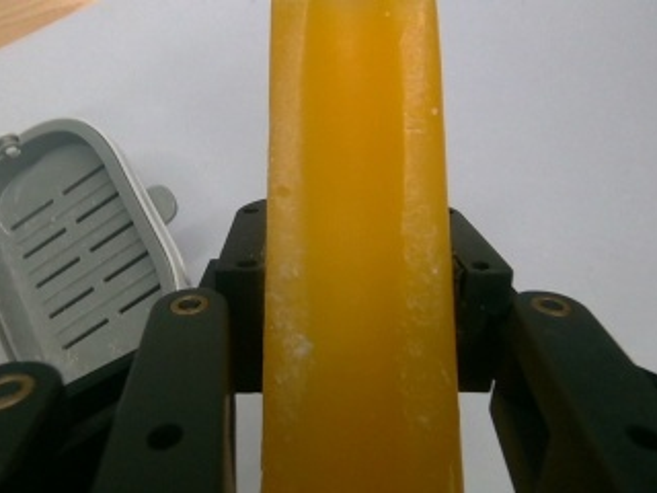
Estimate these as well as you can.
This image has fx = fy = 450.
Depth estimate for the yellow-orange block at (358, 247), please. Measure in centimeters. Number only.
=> 7.5
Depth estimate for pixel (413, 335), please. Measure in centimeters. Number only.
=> 7.3
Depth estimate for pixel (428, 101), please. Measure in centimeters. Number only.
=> 8.0
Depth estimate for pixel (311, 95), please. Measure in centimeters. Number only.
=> 7.9
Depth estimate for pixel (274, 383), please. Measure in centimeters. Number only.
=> 7.3
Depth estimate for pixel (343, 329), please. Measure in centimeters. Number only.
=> 7.3
